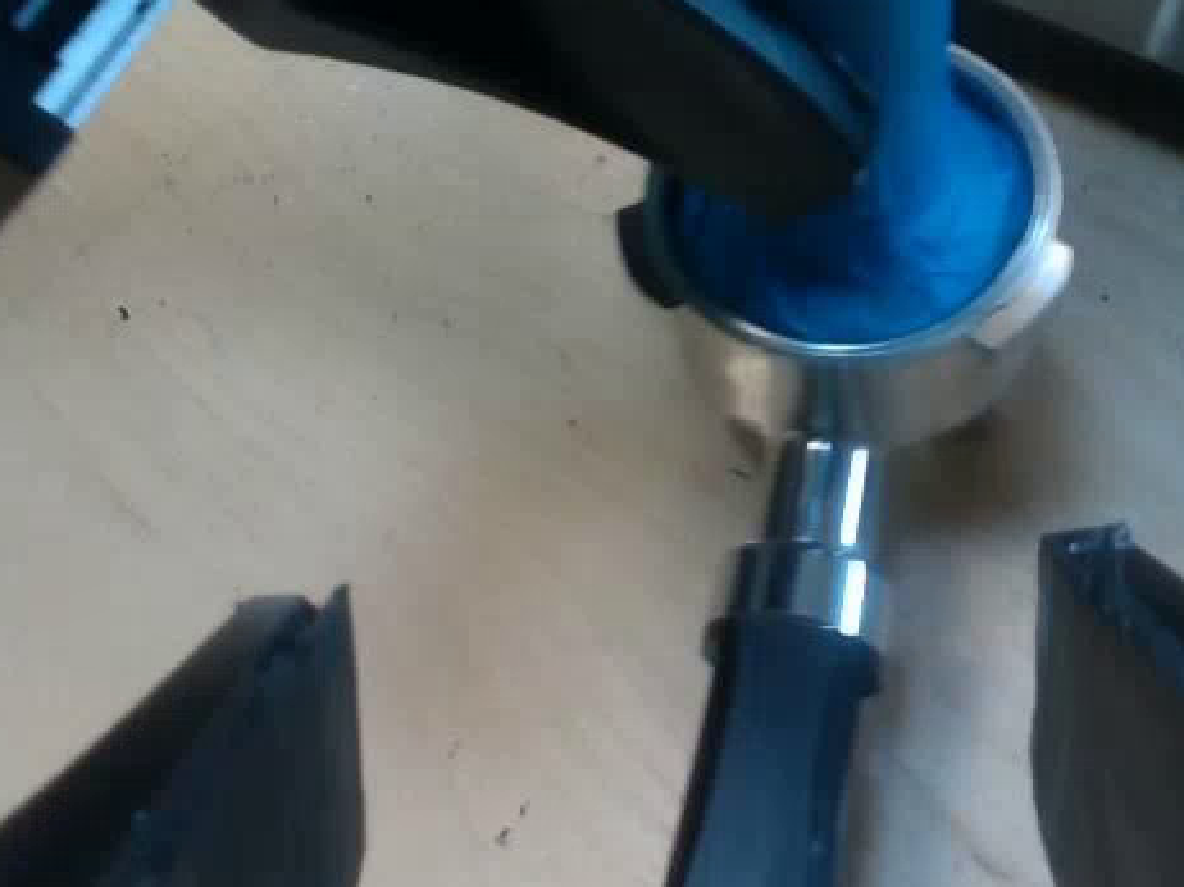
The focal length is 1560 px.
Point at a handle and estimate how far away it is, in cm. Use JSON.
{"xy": [754, 849], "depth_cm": 20.1}
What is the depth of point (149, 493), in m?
0.286
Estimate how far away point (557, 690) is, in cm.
25.2
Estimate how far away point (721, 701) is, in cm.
21.3
